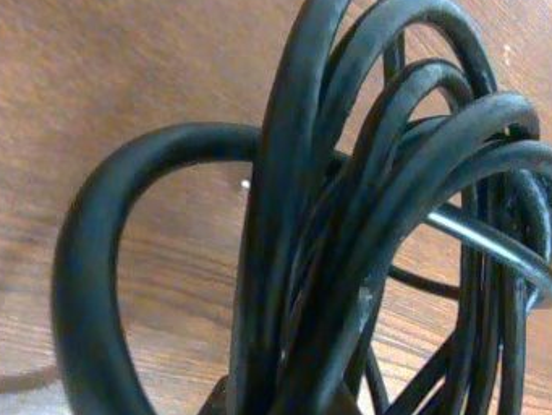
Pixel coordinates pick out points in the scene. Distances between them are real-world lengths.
distance point (203, 185) and point (512, 29)
Reply in plain English. 239 mm or so.
Estimate how far from the lens point (131, 20) is. Reply in plain English. Close to 213 mm.
Tell me the distance from the viewpoint to point (28, 57). Reply in plain English. Roughly 195 mm.
What depth would a depth sensor at the camera report for point (272, 250)? Reply in plain English. 79 mm, roughly.
